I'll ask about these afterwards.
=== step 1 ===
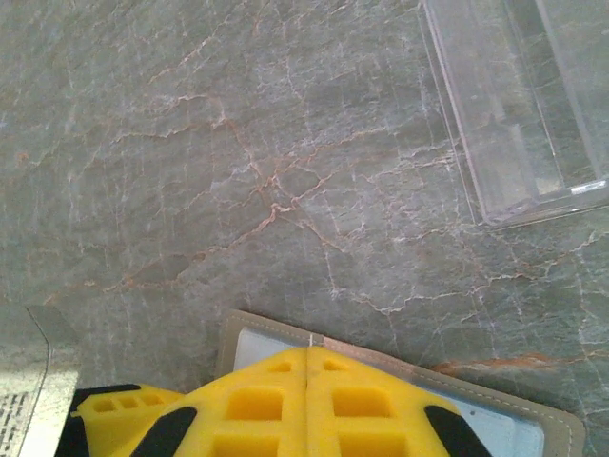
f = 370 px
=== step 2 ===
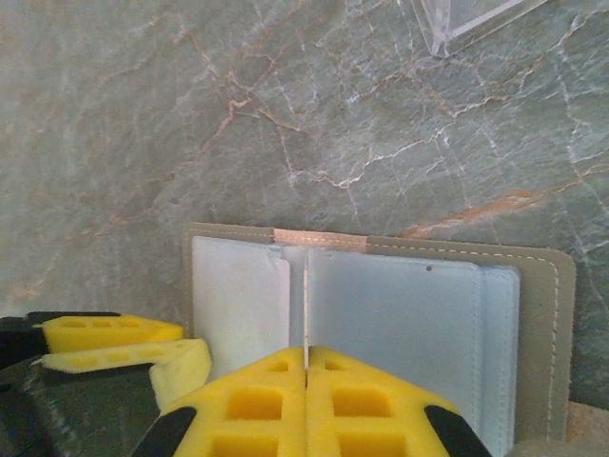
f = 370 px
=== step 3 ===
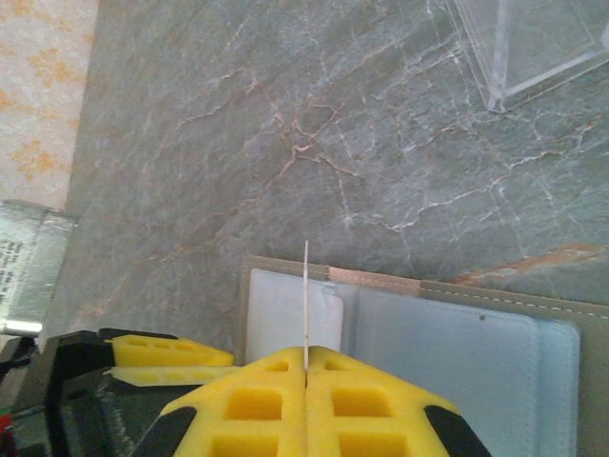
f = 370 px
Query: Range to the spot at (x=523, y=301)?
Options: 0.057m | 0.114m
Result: 0.114m
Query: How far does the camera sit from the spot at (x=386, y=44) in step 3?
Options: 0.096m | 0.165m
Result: 0.165m
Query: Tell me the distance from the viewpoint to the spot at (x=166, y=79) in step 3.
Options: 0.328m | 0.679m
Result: 0.328m
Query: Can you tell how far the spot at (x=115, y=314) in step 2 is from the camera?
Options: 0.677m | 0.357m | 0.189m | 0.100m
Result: 0.189m
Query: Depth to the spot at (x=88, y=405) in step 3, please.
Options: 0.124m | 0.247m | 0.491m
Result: 0.124m
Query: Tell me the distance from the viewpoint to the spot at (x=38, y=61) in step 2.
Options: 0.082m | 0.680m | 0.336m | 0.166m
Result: 0.336m
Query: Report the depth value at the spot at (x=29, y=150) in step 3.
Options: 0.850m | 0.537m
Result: 0.537m
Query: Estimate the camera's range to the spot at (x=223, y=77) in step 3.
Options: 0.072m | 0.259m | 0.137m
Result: 0.259m
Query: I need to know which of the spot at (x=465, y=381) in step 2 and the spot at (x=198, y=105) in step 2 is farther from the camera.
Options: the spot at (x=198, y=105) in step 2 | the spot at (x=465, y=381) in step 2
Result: the spot at (x=198, y=105) in step 2
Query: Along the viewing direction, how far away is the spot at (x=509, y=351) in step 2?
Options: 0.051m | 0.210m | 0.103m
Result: 0.103m
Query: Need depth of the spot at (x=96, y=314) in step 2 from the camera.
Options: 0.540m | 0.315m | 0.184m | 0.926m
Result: 0.184m
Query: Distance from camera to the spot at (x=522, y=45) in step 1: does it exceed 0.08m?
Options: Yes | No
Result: Yes
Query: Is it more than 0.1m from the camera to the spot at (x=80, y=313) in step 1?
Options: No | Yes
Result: Yes
